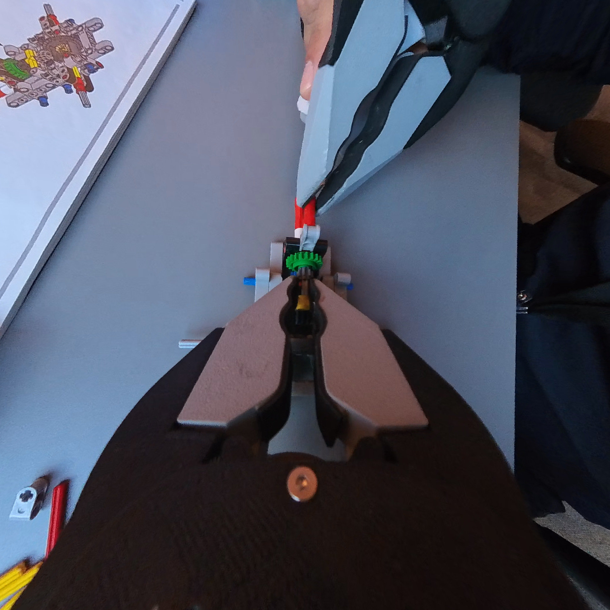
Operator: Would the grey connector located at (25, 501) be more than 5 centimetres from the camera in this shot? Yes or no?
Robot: yes
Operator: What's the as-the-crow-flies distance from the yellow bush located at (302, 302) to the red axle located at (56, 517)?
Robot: about 15.6 centimetres
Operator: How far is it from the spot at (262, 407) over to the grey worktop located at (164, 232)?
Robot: about 13.8 centimetres
